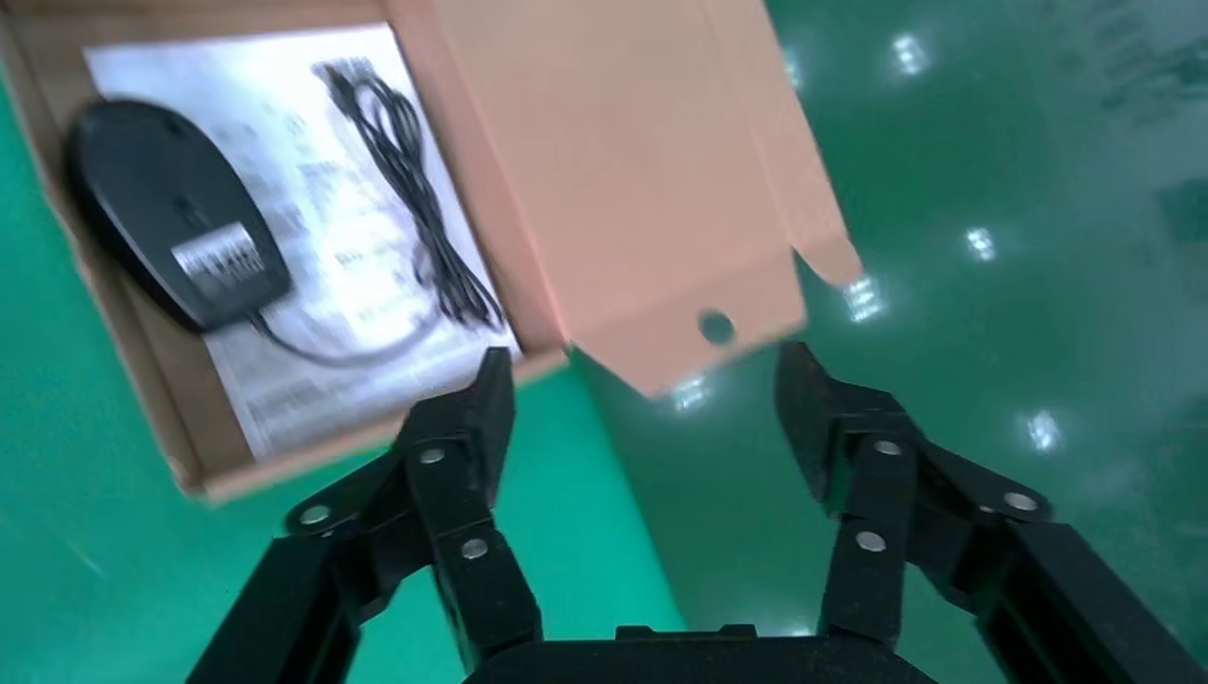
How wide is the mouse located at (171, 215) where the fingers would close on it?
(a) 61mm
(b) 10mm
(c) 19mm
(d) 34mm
a
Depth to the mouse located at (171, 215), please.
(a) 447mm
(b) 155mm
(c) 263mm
c
